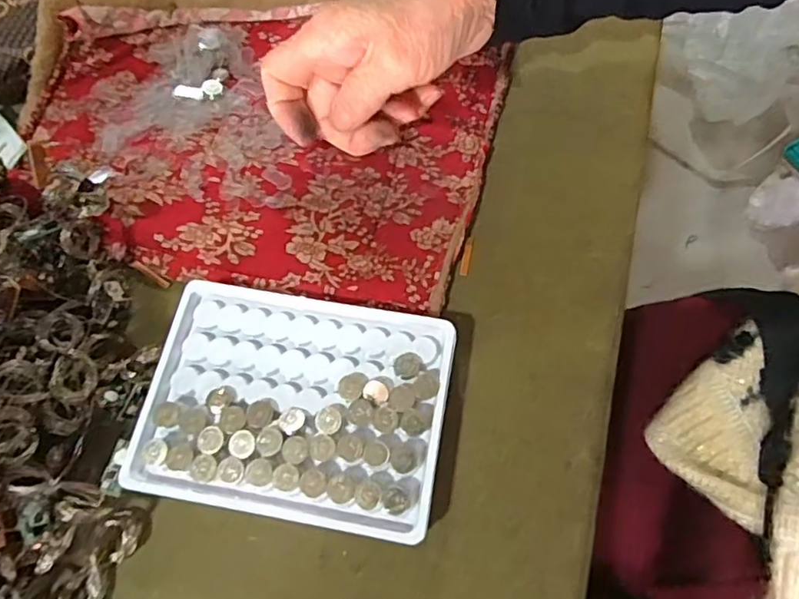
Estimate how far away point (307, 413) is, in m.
0.25
